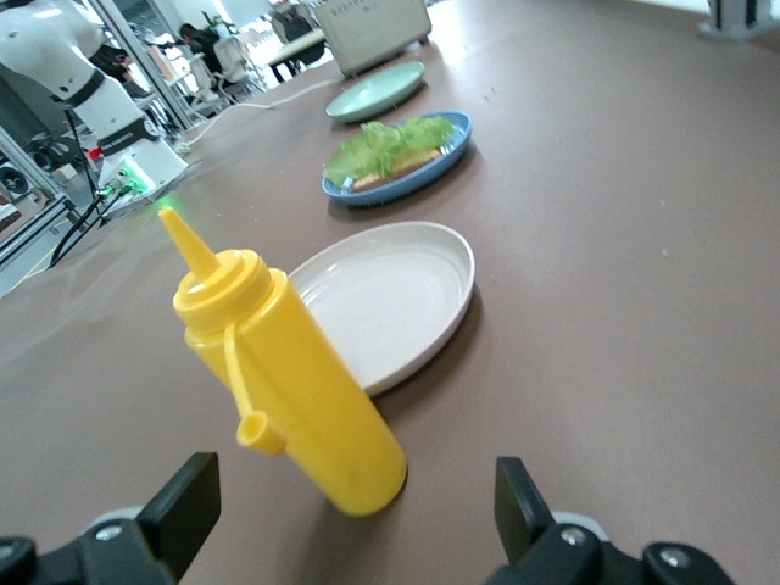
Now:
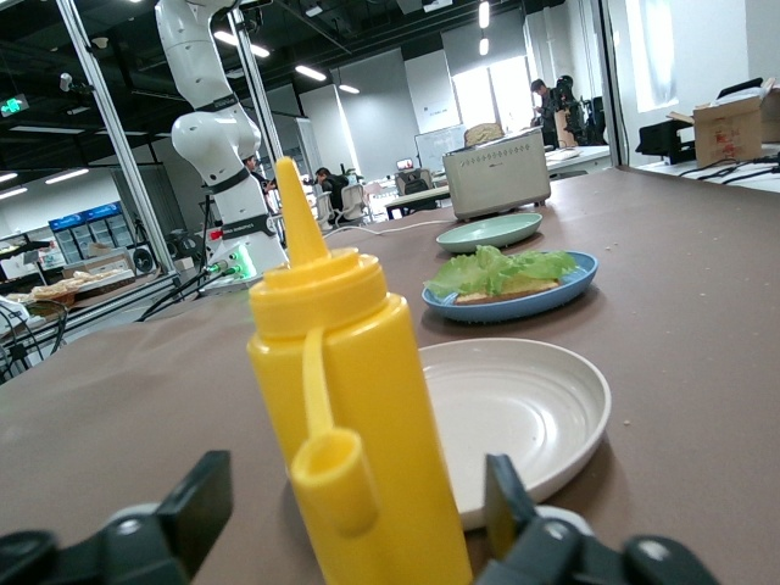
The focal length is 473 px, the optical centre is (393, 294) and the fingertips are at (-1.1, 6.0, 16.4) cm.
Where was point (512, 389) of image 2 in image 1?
[407, 267]
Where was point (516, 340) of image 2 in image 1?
[404, 224]
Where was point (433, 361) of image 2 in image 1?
[339, 256]
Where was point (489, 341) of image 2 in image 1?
[382, 230]
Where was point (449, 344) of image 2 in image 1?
[350, 238]
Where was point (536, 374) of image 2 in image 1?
[425, 250]
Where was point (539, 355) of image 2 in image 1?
[424, 234]
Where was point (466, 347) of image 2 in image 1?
[364, 240]
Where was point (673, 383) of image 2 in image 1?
[527, 235]
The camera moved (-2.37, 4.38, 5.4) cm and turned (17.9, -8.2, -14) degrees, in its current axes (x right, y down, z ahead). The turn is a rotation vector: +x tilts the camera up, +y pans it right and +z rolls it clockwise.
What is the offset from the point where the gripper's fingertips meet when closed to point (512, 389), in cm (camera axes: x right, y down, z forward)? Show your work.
Match in image 1: (407, 267)
Lens distortion: small
Without the rotation = (407, 267) rotated by (-17.9, 8.2, 14) degrees = (465, 430)
Disparity in x = 465 − 512 = -47 px
Pixels from centre = 465 − 393 = 72 px
Depth = (focal length × move right − pixels from centre × move ahead) / disparity = (473 × (-2.37) − 72 × 5.4) / (-47) = (-1121.01 − 388.8) / (-47) = -1509.81 / (-47) = 32.1 cm
Right of the camera = (x − centre x) × depth / focal length = (512 − 393) × 32.1 / 473 = 8.1 cm
Down from the camera = (y − centre y) × depth / focal length = (389 − 294) × 32.1 / 473 = 6.4 cm
Offset = (right, down, depth) − fingertips = (8.1, 6.4, 32.1) − (-1.1, 6.0, 16.4) = (9.2, 0.4, 15.7) cm
If I closed now, would that point be between the fingertips? no
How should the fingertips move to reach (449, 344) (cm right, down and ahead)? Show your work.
Match in image 1: (350, 238)
Lens distortion: small
Without the rotation = (350, 238) rotated by (-17.9, 8.2, 14) degrees = (414, 385)
Disparity in y = 385 − 344 = 41 px
Pixels from centre = 385 − 294 = 91 px
Depth = (focal length × move down − pixels from centre × move ahead) / disparity = (473 × 4.38 − 91 × 5.4) / 41 = (2071.74 − 491.4) / 41 = 1580.34 / 41 = 38.5 cm
Right of the camera = (x − centre x) × depth / focal length = (449 − 393) × 38.5 / 473 = 4.6 cm
Down from the camera = (y − centre y) × depth / focal length = (344 − 294) × 38.5 / 473 = 4.1 cm
Offset = (right, down, depth) − fingertips = (4.6, 4.1, 38.5) − (-1.1, 6.0, 16.4) = (5.7, -1.9, 22.1) cm
If I closed now, would that point be between the fingertips? no
